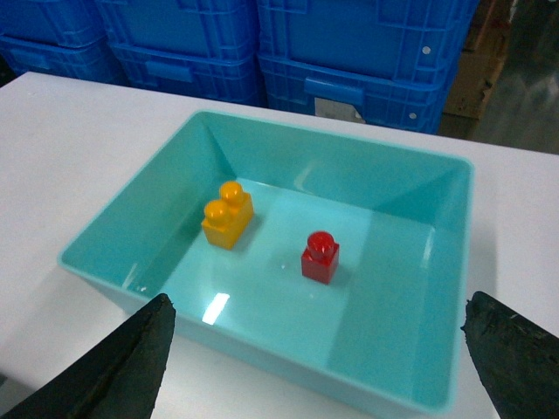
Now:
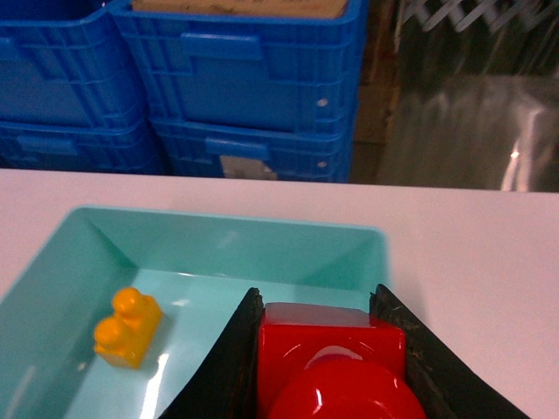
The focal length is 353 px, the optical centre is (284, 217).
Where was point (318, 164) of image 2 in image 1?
[409, 115]
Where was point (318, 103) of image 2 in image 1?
[422, 50]
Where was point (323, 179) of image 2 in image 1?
[411, 130]
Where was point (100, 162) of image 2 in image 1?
[207, 92]
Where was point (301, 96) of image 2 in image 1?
[406, 41]
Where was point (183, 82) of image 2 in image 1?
[296, 20]
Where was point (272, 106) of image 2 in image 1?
[375, 51]
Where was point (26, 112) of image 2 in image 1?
[157, 38]
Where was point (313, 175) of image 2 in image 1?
[401, 126]
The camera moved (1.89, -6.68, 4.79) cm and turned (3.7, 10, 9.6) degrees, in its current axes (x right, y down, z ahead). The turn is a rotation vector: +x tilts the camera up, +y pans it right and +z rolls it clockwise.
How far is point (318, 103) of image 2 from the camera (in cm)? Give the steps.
Match in image 1: (422, 50)
Lens distortion: small
Corrected for the turn = (422, 50) rotated by (-3.7, -10, -9.6) degrees = (327, 69)
Disparity in y = 69 - 103 = -34 px
Pixels from centre = 69 - 217 = -148 px
Depth = (focal length · move down - pixels from centre · move ahead) / disparity = (353 · (-6.68) - (-148) · 4.79) / (-34) = (-2358.04 - (-708.92)) / (-34) = -1649.12 / (-34) = 48.5 cm
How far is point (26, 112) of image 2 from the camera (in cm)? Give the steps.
Match in image 1: (157, 38)
Lens distortion: small
Corrected for the turn = (157, 38) rotated by (-3.7, -10, -9.6) degrees = (58, 81)
Disparity in x = 58 - 26 = 32 px
Pixels from centre = 58 - 284 = -226 px
Depth = (focal length · move right - pixels from centre · move ahead) / disparity = (353 · 1.89 - (-226) · 4.79) / 32 = (667.17 - (-1082.54)) / 32 = 1749.71 / 32 = 54.7 cm
